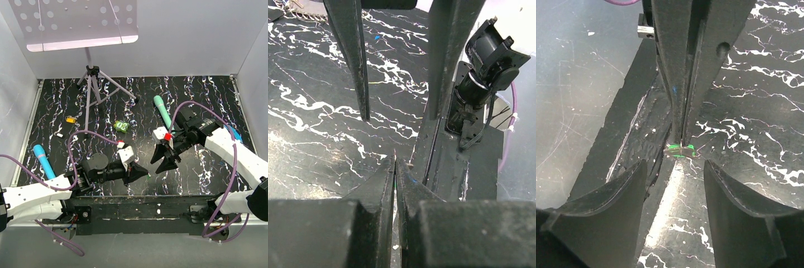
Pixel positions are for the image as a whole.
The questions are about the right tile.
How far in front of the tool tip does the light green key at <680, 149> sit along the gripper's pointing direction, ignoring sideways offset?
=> 2.4 centimeters.
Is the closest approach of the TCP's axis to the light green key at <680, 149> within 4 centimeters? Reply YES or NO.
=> YES.
